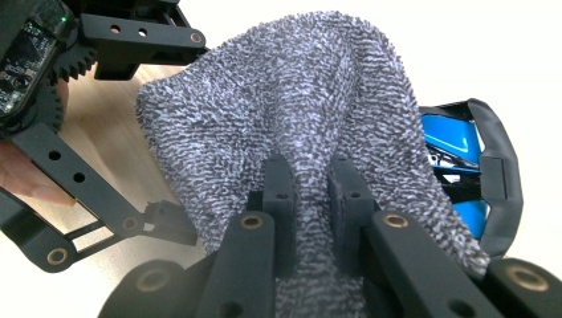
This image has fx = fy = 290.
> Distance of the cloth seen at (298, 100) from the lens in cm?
Around 9.5 centimeters
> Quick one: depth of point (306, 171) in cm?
Around 8.7 centimeters
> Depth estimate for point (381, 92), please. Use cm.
Around 9.5 centimeters
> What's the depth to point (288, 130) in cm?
Around 9.3 centimeters
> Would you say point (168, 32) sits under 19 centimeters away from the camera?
Yes
